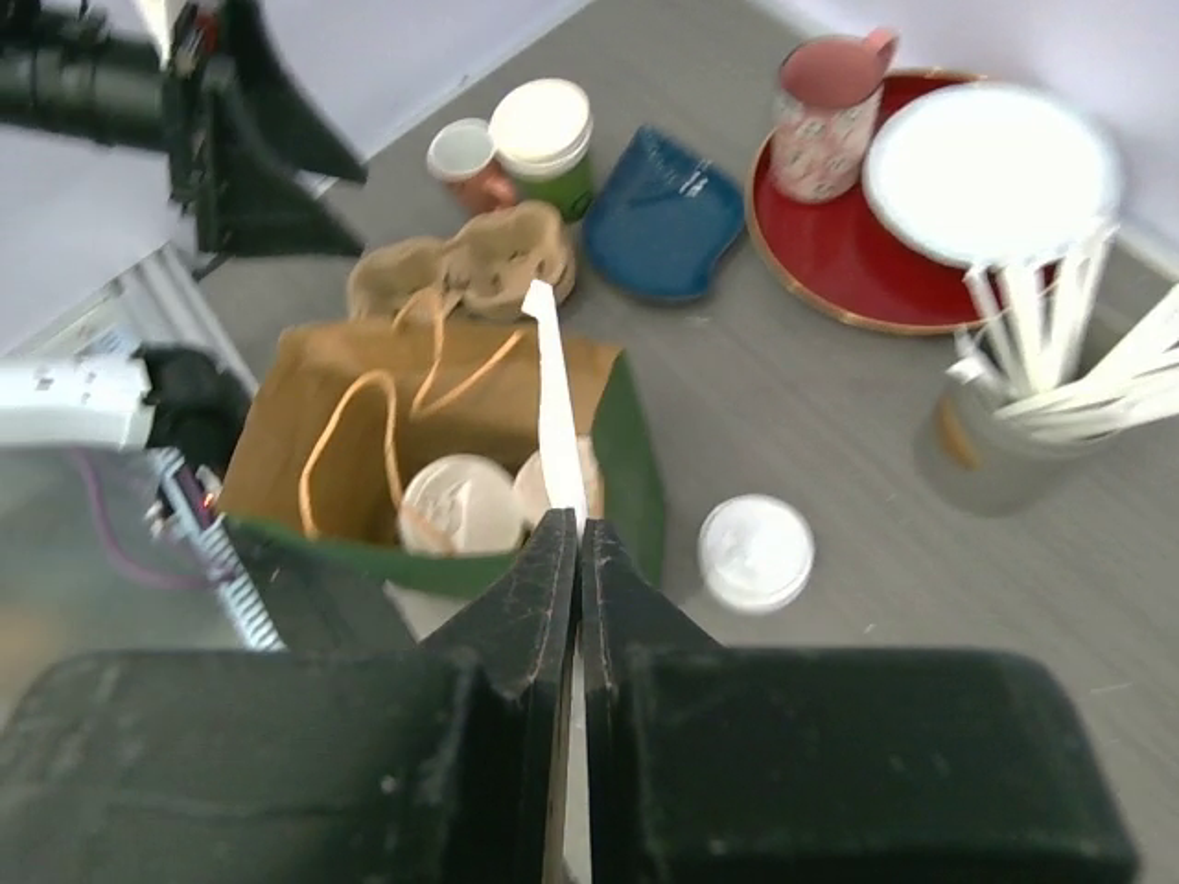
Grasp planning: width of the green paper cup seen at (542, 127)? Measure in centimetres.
roughly 8.1 cm
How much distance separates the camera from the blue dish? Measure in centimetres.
roughly 72.5 cm
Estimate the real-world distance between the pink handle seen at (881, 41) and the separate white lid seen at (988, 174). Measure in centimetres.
roughly 15.5 cm
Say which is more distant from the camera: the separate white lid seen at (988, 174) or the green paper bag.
the separate white lid
